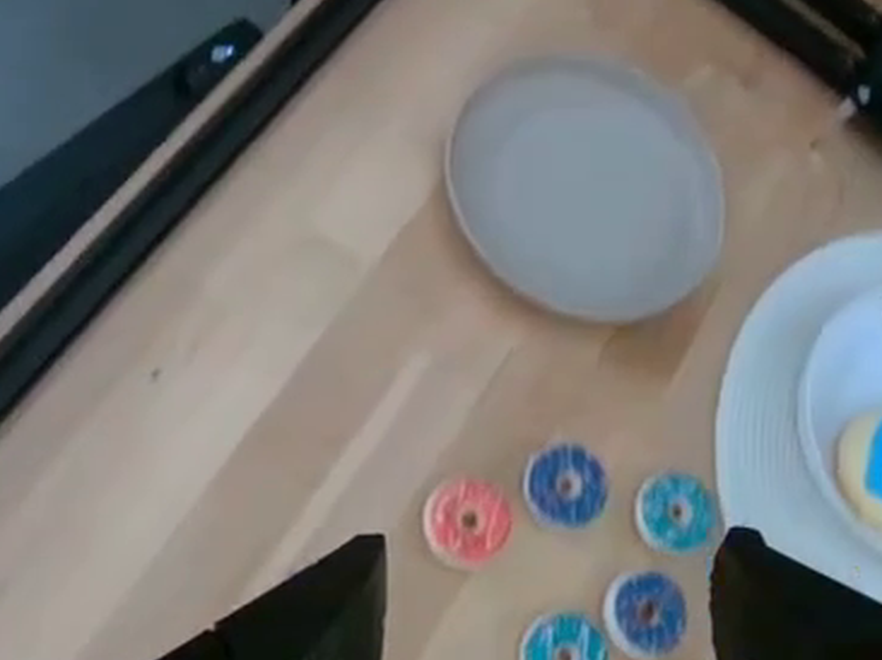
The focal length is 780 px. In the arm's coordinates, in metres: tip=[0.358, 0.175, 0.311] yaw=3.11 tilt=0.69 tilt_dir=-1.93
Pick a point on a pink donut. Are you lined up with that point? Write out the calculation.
Pink donut: at (466, 516)
Spot straight below the gripper: (346, 644)
Offset right in the picture ≈ 0.060 m
Offset up in the picture ≈ 0.068 m
Picture right, in the arm's axes = (cos(yaw), sin(yaw)) = (cos(3.11), sin(3.11)) = (-1.000, 0.032)
Picture up, in the arm's axes = (-sin(yaw), cos(yaw)) = (-0.032, -1.000)
Move = offset right × picture right + offset up × picture up = 0.060 × (-1.000, 0.032) + 0.068 × (-0.032, -1.000) = (-0.062, -0.066) m
New position = tip + move = (0.358, 0.175) + (-0.062, -0.066) = (0.296, 0.109) m
Distance to move = √((-0.062)² + (-0.066)²) = 0.091 m
Lined up (within 0.02 m)? 0.091 ≥ 0.02, so no
